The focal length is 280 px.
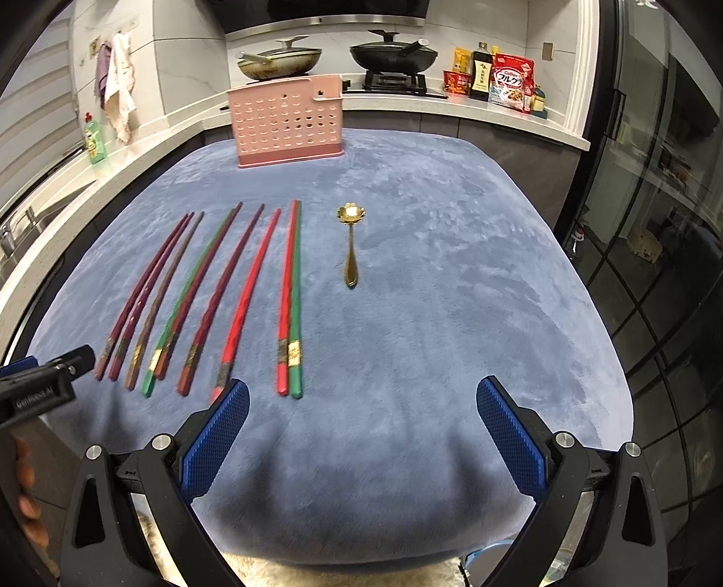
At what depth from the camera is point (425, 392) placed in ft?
0.555

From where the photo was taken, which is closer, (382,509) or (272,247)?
(382,509)

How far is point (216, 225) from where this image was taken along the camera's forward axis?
0.977ft

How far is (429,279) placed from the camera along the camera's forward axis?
23.8cm

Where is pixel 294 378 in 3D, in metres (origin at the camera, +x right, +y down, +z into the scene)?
(-0.042, 0.053, 0.169)

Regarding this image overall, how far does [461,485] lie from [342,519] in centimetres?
7.0

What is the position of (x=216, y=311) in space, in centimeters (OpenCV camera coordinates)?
(-12.0, 1.4, 21.1)

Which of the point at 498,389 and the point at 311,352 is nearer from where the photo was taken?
the point at 498,389

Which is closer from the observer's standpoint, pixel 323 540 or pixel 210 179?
pixel 323 540

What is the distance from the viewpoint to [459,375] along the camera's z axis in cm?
17.7

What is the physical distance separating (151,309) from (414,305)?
23.4 cm

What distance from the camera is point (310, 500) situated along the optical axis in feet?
0.399

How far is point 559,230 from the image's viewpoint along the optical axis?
3.244ft

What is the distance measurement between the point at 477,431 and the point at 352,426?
0.078 meters

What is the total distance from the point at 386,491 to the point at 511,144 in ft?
3.246

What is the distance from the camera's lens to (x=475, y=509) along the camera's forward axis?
11.5 centimetres

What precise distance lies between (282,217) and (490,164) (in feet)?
1.274

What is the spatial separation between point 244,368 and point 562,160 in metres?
1.136

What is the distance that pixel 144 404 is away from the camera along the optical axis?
150 mm

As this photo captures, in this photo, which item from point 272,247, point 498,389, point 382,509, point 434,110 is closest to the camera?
point 498,389

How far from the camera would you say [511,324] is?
206 mm

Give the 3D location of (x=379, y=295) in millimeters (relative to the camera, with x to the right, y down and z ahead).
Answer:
(14, 1, 226)

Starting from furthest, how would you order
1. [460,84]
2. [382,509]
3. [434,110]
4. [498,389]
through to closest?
[460,84] > [434,110] > [382,509] > [498,389]
